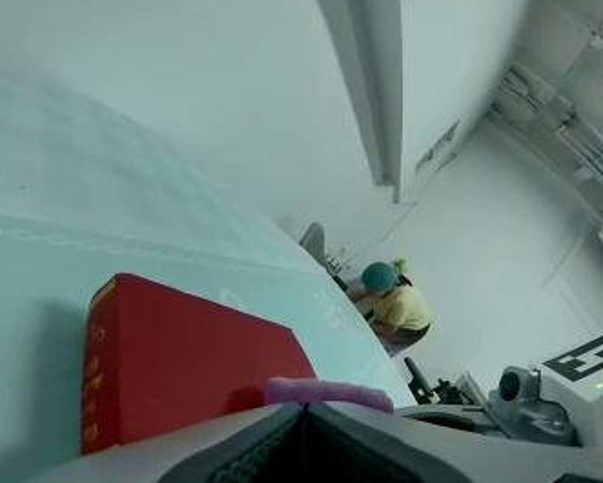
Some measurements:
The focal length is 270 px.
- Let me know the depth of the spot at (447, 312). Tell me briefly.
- About 8.6 ft.
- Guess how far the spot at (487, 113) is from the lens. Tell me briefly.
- About 8.7 ft.
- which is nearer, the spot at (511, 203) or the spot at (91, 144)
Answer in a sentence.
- The spot at (91, 144) is in front.
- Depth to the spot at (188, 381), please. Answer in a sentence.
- The spot at (188, 381) sits about 0.4 ft away.
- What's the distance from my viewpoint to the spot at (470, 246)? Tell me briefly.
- Somewhere near 8.6 ft.
